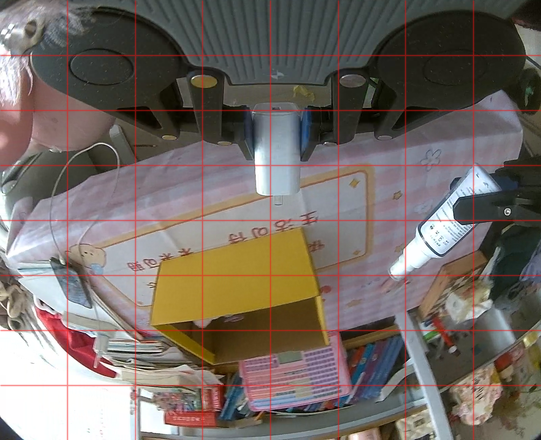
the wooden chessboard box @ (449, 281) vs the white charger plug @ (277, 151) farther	the wooden chessboard box
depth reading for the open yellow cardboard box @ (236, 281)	32.4 cm
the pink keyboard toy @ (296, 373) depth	64.5 cm
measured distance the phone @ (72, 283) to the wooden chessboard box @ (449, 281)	85.8 cm
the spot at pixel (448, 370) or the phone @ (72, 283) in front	the phone @ (72, 283)
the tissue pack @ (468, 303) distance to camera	50.7 cm
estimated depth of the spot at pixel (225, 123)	8.9 cm
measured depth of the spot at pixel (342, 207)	35.8 cm
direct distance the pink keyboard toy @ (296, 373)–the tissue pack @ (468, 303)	53.3 cm
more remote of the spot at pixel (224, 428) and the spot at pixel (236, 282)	the spot at pixel (224, 428)
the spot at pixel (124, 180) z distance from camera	37.4 cm
